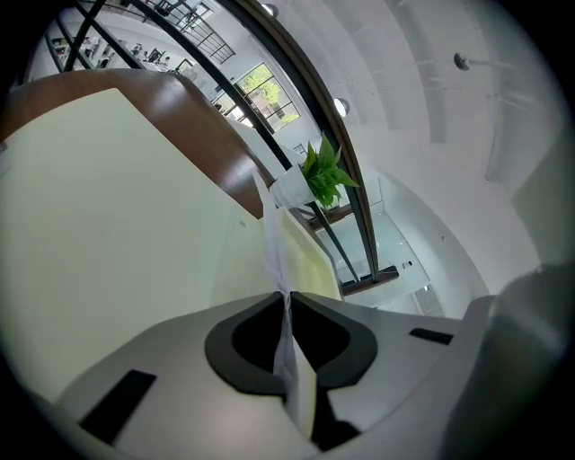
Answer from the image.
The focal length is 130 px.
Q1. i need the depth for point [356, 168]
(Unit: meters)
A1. Roughly 0.454 meters.

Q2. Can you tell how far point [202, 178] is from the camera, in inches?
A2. It's 6.4 inches away.

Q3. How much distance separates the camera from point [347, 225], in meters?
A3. The depth is 3.966 meters.

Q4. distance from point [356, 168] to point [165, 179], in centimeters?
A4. roughly 54.8 centimeters

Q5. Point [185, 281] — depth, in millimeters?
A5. The camera is 97 millimeters from point [185, 281].

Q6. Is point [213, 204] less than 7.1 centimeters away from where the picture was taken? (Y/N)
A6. N

